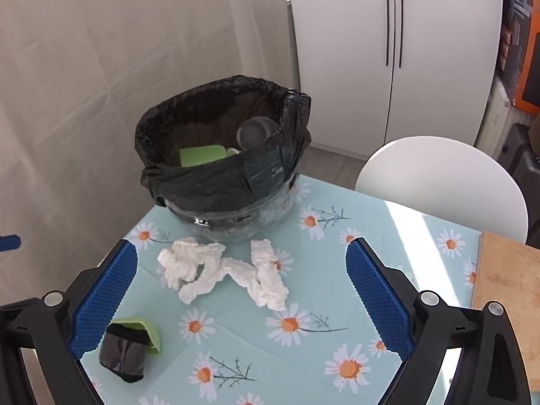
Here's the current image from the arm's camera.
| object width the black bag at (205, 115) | 23.9 cm |
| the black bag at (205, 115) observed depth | 51.2 cm |
